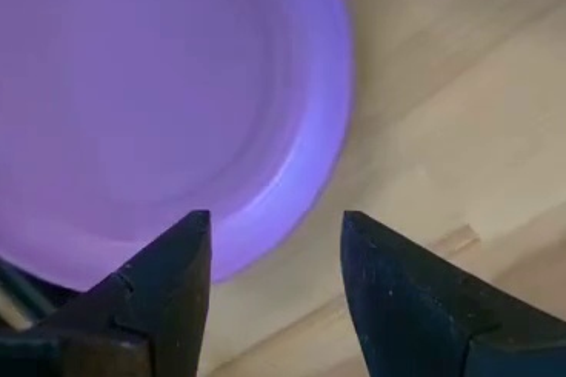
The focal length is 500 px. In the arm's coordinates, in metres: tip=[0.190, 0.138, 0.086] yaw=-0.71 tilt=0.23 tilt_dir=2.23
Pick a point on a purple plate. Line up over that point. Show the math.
Purple plate: pixel (96, 66)
Where the gripper would land: (313, 136)
Error right in the image ~ -0.092 m
Error up in the image ~ 0.021 m
Image right, in the arm's axes = (cos(yaw), sin(yaw)) = (cos(-0.71), sin(-0.71)) = (0.758, -0.652)
Image up, in the arm's axes = (-sin(yaw), cos(yaw)) = (0.652, 0.758)
Move = error right * image right + error up * image up = -0.092 * (0.758, -0.652) + 0.021 * (0.652, 0.758) = (-0.056, 0.076) m
New position = tip + move = (0.190, 0.138) + (-0.056, 0.076) = (0.134, 0.214) m
Distance to move = sqrt((-0.056)**2 + 0.076**2) = 0.094 m
Already lined up (within 0.02 m)? 0.094 >= 0.02, so no
